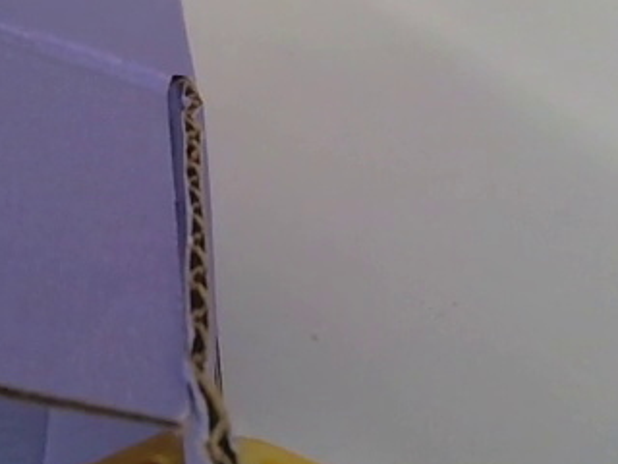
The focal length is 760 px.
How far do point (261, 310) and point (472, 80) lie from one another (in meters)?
0.135

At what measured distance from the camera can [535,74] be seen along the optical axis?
0.327 m

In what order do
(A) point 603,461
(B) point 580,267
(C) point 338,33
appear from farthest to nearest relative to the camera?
(C) point 338,33 > (B) point 580,267 > (A) point 603,461

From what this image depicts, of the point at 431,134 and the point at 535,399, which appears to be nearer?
the point at 535,399

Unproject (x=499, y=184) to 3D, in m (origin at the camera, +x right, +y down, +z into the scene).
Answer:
(0.072, -0.019, 0.301)

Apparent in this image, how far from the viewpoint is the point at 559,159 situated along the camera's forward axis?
30.6cm

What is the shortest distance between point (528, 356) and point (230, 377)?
10.1 centimetres

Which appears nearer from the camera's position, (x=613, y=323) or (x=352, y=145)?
(x=613, y=323)

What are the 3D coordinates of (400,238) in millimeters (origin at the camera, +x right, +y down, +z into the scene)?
(33, 2, 289)

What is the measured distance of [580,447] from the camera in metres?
0.254

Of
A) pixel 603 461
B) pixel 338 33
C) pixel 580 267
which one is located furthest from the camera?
pixel 338 33

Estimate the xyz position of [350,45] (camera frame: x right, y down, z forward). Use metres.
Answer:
(0.018, -0.082, 0.334)

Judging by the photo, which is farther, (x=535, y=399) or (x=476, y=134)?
(x=476, y=134)

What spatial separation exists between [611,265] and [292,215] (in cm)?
11.6

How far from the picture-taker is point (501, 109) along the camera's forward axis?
318 mm

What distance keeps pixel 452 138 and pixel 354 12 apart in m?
0.079

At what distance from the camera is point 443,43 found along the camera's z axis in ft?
1.097

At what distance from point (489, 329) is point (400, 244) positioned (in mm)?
43

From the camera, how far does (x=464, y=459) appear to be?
252 millimetres

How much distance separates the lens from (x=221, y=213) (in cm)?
29.4

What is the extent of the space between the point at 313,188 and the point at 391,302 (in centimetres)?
5.5

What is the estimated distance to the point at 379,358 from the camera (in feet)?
0.878

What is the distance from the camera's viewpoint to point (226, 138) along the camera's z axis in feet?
1.020
